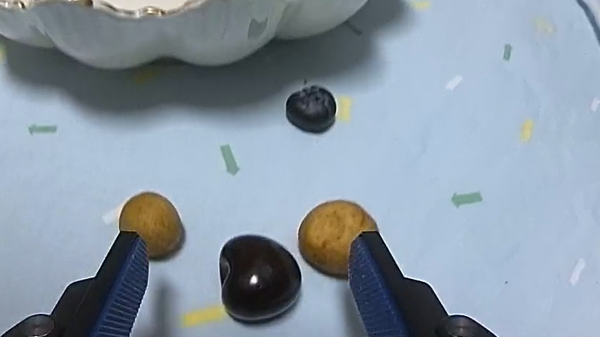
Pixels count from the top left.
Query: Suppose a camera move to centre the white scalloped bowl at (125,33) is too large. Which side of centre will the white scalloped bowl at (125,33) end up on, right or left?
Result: Right.
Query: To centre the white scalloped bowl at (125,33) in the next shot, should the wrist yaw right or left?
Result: Left.
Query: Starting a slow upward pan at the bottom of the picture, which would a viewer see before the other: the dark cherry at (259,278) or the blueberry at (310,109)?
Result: The dark cherry.
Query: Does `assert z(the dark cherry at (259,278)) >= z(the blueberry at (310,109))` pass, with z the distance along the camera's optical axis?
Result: No.
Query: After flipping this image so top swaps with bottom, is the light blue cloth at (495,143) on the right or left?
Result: Right.
